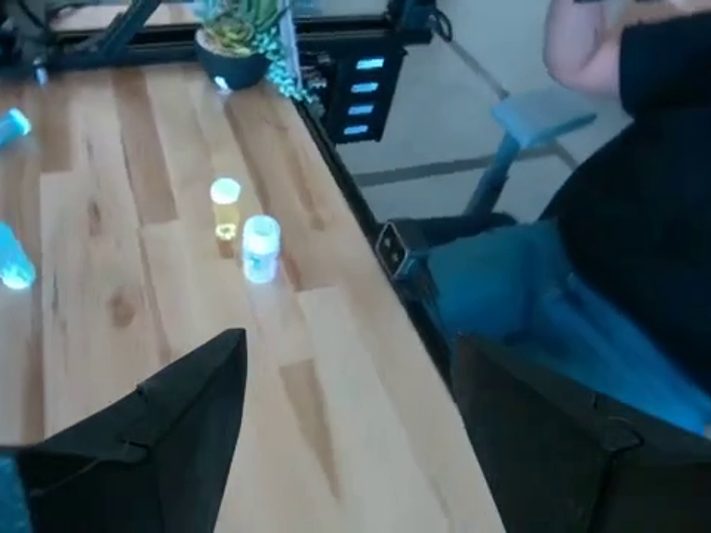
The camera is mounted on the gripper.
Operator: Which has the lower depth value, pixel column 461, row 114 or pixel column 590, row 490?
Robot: pixel column 590, row 490
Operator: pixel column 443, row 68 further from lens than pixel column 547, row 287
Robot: yes
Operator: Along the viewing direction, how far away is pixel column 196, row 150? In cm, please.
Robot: around 55.3 cm
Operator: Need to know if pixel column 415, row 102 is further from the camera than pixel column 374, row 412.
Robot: yes
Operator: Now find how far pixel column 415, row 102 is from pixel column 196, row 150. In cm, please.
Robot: around 185.7 cm
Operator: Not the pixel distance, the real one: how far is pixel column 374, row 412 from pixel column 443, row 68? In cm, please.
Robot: around 242.6 cm
